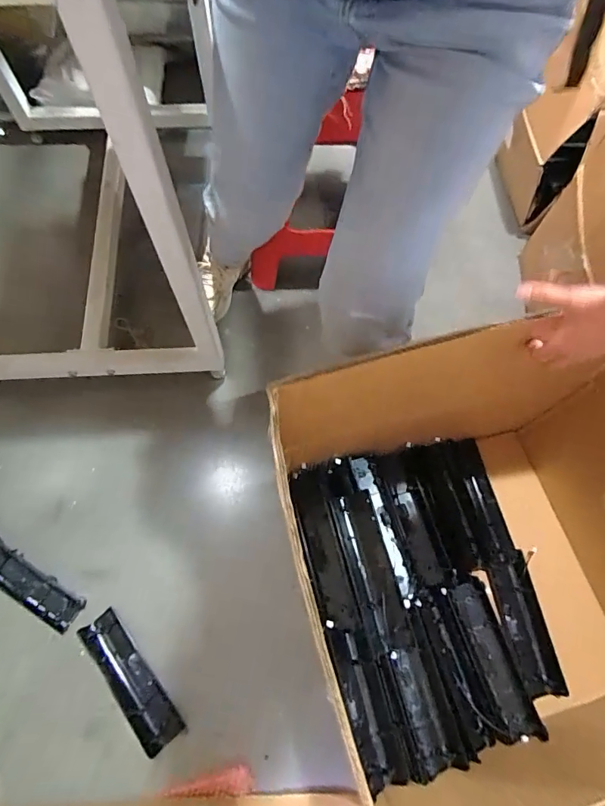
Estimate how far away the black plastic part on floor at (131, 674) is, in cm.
80.5
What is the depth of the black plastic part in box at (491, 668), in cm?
79.2
